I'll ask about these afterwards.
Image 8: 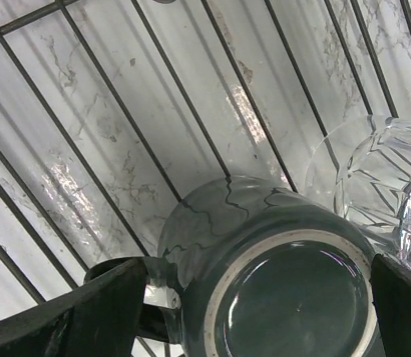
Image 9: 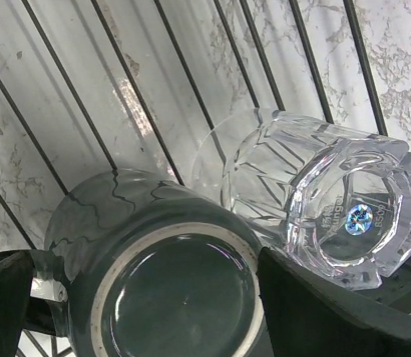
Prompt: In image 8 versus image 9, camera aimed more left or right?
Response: Left.

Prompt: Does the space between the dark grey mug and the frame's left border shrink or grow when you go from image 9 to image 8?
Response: Grow.

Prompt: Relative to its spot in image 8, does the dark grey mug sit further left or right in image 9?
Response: Left.

